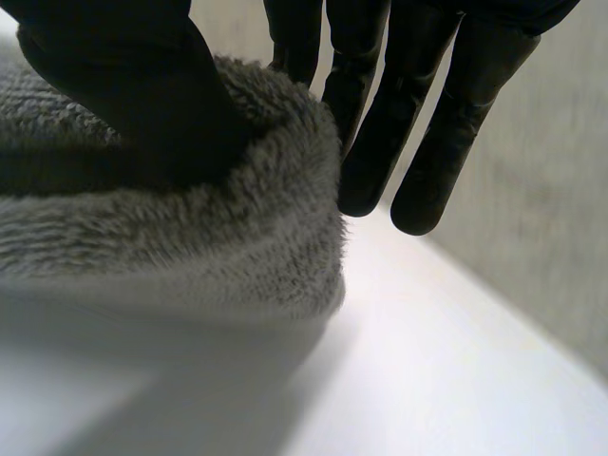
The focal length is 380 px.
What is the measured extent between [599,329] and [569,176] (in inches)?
9.30

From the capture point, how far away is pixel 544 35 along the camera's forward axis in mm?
515

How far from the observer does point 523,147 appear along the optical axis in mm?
552

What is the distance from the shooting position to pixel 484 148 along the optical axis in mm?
575

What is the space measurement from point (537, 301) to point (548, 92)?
31.5 centimetres

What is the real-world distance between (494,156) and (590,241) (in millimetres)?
183

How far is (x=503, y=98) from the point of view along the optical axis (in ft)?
1.802

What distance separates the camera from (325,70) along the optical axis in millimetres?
663

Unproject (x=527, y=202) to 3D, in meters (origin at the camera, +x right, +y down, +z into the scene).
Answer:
(0.345, -0.033, 0.564)

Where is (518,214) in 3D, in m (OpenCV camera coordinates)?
(0.335, -0.016, 0.573)

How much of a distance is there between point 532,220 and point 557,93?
18.4cm

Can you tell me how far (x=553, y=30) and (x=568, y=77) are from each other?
67 mm

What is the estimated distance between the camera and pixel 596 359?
22.35 inches

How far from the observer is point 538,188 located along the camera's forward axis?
0.554 m

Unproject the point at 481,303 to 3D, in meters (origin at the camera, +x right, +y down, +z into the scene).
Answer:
(0.246, 0.107, 0.506)

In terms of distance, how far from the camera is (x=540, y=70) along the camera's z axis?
20.66 inches

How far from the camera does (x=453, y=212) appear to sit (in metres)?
0.613

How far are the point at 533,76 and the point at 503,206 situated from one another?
19.1cm
